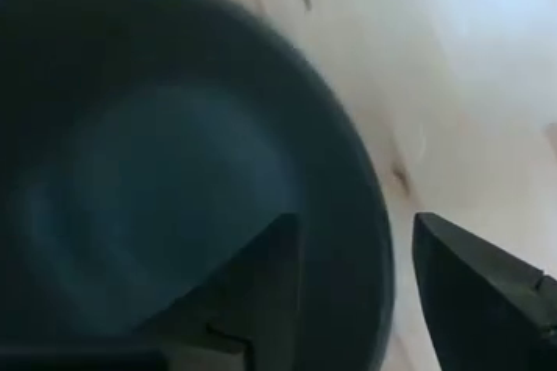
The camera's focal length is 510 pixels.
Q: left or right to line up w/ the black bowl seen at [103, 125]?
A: Left.
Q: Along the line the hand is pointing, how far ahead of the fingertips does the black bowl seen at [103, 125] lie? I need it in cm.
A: 8.6 cm.
